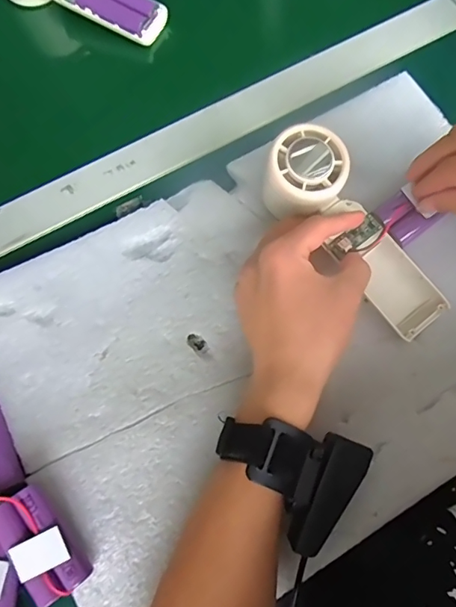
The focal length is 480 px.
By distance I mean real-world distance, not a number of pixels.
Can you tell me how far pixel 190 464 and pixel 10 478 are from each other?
11.5 centimetres

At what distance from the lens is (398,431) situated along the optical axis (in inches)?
12.35

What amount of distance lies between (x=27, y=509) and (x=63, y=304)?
13.7 centimetres

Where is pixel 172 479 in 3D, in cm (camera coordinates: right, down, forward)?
(-3.6, 11.5, 31.5)

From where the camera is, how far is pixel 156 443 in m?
0.323

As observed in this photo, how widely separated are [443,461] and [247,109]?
313 millimetres

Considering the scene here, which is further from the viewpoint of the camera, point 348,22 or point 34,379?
point 348,22

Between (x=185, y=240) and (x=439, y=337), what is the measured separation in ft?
0.651

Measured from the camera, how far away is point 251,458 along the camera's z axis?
9.91 inches

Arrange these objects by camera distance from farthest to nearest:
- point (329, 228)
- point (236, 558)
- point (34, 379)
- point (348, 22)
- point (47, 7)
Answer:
point (348, 22)
point (47, 7)
point (34, 379)
point (329, 228)
point (236, 558)

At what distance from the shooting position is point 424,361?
12.79 inches

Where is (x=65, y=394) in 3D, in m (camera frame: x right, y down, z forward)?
(-0.111, 0.063, 0.337)

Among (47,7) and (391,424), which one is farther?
(47,7)

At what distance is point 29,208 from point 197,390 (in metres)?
0.202

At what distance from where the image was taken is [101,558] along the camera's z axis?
305 mm

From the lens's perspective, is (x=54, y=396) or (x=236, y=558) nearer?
(x=236, y=558)

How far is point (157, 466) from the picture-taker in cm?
31.9

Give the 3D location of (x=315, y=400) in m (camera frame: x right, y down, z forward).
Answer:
(0.049, 0.055, 0.267)

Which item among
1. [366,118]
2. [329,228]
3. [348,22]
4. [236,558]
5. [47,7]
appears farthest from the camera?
[348,22]

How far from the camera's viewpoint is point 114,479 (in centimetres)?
31.7

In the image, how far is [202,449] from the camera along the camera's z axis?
0.322 meters

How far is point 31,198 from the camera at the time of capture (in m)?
0.397

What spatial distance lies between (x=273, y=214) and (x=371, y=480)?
20.0 cm
